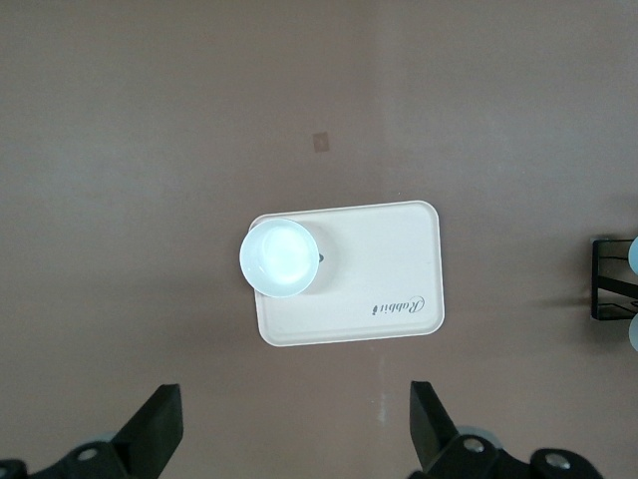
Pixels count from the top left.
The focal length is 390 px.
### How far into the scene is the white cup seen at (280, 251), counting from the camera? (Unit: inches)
approx. 24.1 inches

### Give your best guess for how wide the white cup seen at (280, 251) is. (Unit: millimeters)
approx. 119 millimeters

